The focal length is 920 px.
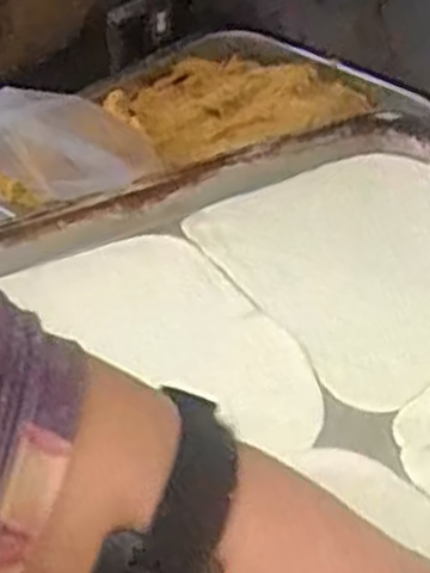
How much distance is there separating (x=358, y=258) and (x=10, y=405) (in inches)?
12.75

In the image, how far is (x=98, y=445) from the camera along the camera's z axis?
255 mm

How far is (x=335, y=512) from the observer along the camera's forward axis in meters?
0.28

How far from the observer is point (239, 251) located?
529mm

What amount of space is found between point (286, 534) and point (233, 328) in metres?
0.22

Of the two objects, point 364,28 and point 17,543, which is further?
point 364,28

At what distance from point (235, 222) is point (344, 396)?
14.8 cm

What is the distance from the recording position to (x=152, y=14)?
90.9 centimetres

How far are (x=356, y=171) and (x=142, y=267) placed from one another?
17.5 centimetres

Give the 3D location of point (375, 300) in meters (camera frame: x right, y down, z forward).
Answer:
(0.090, 0.008, 0.510)

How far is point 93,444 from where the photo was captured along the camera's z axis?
25.4 cm

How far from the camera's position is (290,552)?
26.1 centimetres

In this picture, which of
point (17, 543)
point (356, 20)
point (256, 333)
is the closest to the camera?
point (17, 543)

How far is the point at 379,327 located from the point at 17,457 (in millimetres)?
286

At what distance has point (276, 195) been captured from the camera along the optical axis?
584 mm

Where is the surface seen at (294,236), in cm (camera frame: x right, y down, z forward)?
(4.8, -2.9, 54.6)

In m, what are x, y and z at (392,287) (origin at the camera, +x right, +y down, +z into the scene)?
(0.101, 0.001, 0.518)

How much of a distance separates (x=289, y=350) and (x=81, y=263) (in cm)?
13.3

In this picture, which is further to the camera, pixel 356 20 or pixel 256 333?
pixel 356 20

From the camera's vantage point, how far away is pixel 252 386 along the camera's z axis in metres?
0.45

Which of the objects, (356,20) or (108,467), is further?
(356,20)

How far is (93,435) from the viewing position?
0.26 m

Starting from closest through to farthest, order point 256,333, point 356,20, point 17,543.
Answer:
point 17,543
point 256,333
point 356,20
